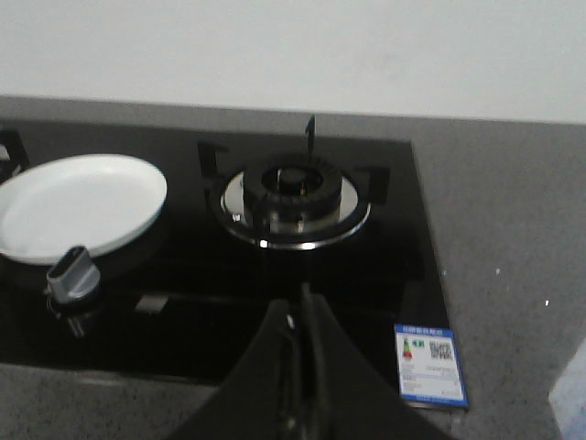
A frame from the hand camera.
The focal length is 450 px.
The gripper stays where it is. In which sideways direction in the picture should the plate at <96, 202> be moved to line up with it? right
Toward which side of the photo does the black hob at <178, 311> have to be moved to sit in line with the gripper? right
